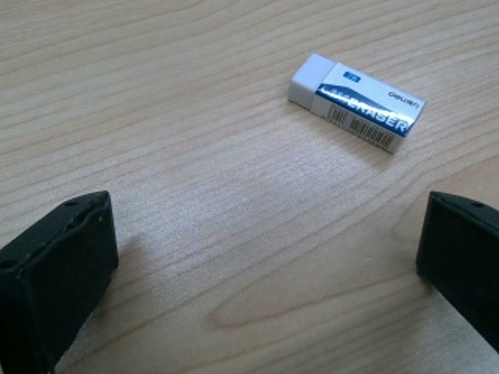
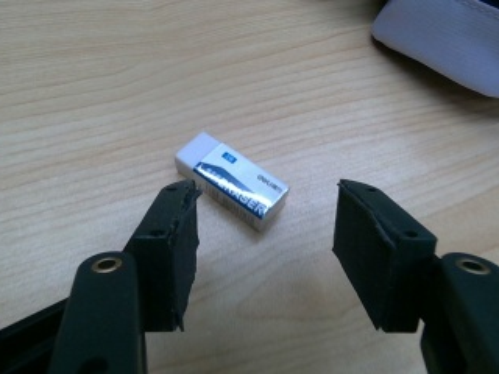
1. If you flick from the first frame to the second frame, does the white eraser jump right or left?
left
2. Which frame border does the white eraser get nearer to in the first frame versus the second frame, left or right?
right
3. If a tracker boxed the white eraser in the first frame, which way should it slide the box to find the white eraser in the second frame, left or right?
left
